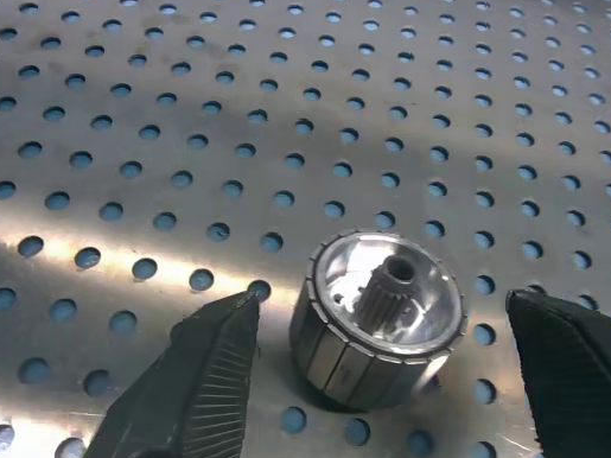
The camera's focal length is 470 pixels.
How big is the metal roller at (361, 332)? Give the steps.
Actual size ≈ 3.9 cm
Edge pixels: (322, 392), (419, 247)
Apparent size = sqrt((419 - 322)^2 + (392 - 247)^2) = 174 px
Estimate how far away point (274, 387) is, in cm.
11.3
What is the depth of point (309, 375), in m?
0.105
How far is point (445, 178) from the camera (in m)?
0.161
